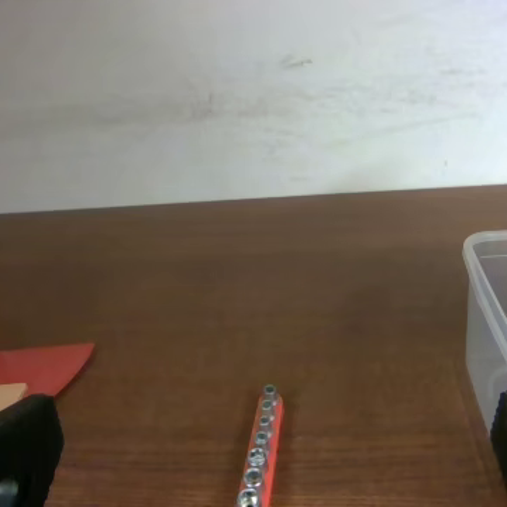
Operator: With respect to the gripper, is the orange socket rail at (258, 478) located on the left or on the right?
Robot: Left
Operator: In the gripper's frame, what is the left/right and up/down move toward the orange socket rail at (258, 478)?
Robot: Left 1.1 cm; down 14.4 cm
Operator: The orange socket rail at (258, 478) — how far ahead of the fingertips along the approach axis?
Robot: About 9.7 cm
